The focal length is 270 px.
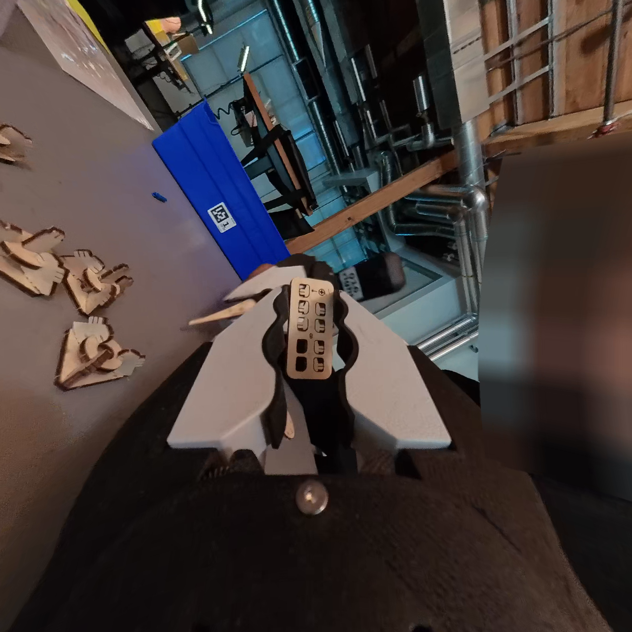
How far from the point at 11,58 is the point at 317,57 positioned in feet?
18.43

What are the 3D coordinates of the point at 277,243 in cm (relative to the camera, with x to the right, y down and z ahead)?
(-6.8, -12.7, 46.4)

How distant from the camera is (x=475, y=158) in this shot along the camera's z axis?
96.61 inches

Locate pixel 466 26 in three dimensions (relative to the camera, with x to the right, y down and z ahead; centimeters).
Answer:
(111.1, -213.4, 195.7)

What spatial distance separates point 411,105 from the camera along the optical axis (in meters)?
3.36

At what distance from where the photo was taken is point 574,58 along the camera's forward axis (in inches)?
80.04

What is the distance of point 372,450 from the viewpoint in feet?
0.23

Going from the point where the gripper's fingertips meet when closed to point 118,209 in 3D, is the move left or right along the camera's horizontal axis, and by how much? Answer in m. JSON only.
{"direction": "left", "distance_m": 0.155}

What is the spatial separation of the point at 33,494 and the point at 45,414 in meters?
0.03

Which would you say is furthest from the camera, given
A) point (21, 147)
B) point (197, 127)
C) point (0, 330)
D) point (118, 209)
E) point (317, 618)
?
point (197, 127)

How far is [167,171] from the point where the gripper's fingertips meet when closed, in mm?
388

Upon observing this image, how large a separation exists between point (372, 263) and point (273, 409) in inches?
9.47

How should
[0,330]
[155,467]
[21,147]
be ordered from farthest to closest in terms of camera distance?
[21,147], [0,330], [155,467]

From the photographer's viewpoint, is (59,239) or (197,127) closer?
(59,239)

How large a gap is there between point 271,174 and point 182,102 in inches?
158.97

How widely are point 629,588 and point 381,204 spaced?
3.11 m

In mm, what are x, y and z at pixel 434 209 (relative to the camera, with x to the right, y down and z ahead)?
(1308, -1167, 2914)

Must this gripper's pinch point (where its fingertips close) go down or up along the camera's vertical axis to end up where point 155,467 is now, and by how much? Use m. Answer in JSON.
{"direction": "down", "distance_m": 0.048}

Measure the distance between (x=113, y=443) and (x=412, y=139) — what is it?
3834mm

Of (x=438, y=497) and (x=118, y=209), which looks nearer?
(x=438, y=497)

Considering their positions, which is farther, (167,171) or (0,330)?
(167,171)

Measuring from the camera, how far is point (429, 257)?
3.92 meters

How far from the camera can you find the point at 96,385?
0.12 meters

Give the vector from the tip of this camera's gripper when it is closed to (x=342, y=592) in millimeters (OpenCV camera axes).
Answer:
(4, 56, -113)

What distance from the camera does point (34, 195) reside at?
13.7 centimetres

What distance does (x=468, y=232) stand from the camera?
2763mm

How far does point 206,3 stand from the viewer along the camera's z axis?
2.62 meters
